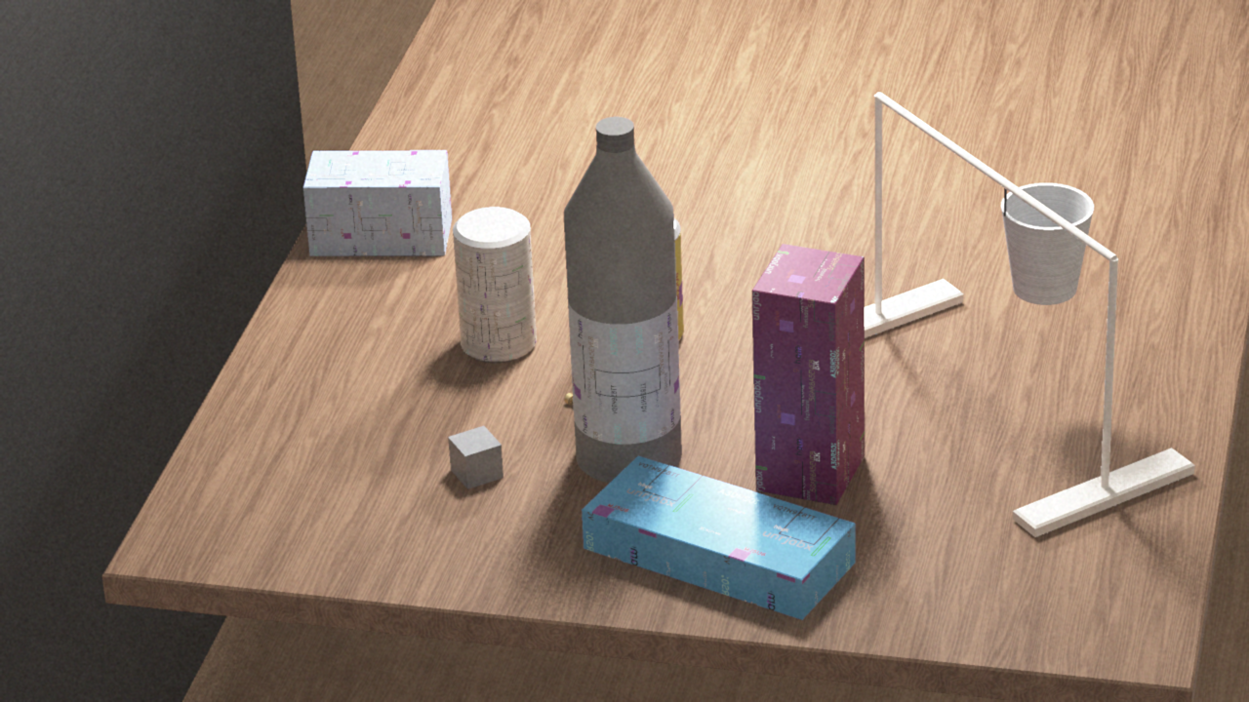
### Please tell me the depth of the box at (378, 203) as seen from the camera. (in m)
3.32

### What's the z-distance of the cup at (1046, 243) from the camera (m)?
2.97

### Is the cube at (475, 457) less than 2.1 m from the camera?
Nope.

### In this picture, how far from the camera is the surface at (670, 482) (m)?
2.96

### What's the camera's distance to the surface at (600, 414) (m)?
2.99

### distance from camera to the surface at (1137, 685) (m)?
2.78

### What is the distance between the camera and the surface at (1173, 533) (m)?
2.94

